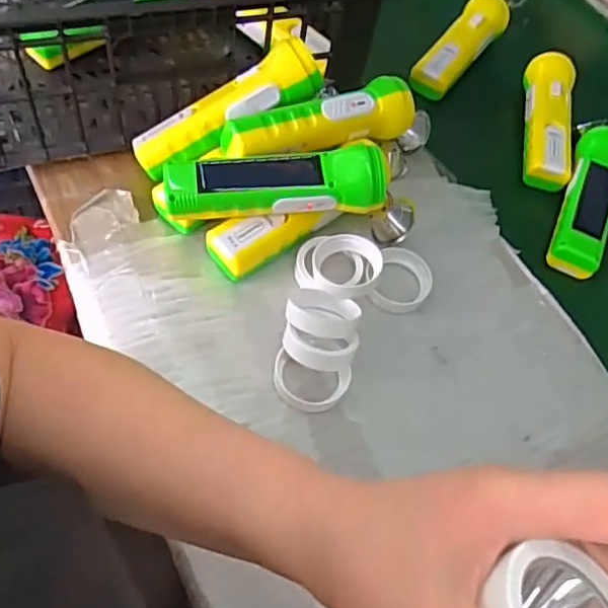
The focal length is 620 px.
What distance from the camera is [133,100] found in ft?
1.834

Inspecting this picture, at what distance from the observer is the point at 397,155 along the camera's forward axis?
548 mm

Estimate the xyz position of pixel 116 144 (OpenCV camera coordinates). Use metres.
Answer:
(-0.159, -0.136, 0.524)

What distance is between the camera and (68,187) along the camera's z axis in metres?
0.503

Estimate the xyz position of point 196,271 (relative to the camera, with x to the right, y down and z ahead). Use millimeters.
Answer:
(-82, -25, 473)

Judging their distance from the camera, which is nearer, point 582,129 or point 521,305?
point 521,305

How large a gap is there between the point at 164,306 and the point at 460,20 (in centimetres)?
43.2

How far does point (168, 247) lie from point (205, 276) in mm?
38

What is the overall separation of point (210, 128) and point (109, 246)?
121 mm

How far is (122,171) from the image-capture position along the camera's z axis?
0.519 meters

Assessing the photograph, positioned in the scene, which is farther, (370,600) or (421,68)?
(421,68)

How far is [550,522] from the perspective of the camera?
19.4 centimetres

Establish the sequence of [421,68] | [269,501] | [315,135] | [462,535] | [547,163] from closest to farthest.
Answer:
[462,535]
[269,501]
[315,135]
[547,163]
[421,68]

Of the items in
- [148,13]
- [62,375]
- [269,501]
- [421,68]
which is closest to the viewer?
[269,501]

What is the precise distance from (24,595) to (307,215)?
33.1 cm

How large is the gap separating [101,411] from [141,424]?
2.0cm

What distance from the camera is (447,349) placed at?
46.5 cm

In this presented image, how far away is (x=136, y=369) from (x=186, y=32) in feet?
1.417

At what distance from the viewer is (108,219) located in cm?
49.2

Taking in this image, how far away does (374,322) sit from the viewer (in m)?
0.468

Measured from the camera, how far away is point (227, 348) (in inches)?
17.42

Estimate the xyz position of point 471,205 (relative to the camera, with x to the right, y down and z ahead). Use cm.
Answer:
(14.8, -8.7, 53.8)
